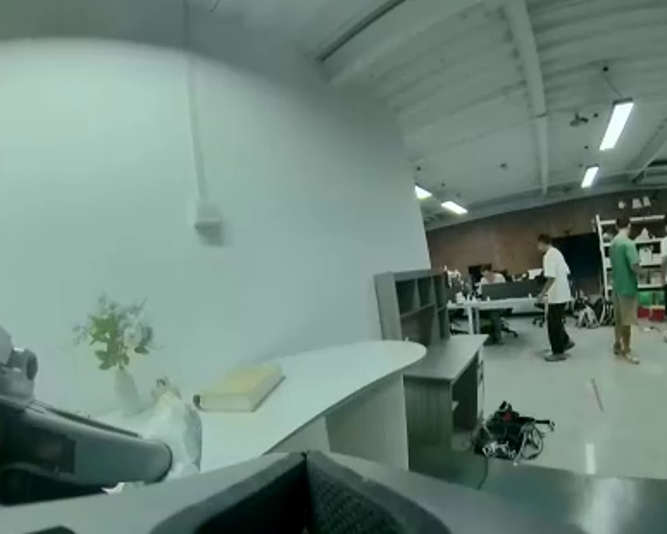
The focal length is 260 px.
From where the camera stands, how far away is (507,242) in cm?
471.7

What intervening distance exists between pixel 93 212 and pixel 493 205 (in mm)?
5941

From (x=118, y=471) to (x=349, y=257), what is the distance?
4.577 feet

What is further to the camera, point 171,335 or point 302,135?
point 302,135

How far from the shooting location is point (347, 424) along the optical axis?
2.279 feet

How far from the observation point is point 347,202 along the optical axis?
154.9 cm

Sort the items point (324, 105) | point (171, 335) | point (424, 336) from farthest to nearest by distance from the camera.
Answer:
point (424, 336) → point (324, 105) → point (171, 335)

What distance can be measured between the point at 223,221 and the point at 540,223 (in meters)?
5.551

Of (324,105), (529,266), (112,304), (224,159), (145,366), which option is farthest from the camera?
(529,266)

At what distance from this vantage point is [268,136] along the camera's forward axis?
3.963 feet

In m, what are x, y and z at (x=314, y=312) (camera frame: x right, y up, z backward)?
(-0.087, -0.210, -1.191)

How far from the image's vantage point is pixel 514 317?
4788mm

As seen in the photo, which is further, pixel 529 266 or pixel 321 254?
pixel 529 266

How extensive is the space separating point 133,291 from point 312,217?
0.875 meters

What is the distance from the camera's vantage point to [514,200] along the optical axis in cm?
474.5

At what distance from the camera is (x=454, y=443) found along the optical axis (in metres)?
1.509

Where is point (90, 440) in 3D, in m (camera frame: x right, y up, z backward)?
(-0.131, -0.087, -0.084)

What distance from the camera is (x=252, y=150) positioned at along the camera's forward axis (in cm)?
112.6

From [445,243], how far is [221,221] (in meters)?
5.164

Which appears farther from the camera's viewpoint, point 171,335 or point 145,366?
point 171,335

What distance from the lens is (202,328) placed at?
80.0 cm

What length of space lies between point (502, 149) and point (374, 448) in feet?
13.356

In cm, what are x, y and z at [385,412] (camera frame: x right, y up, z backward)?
(16.5, -42.8, -69.5)
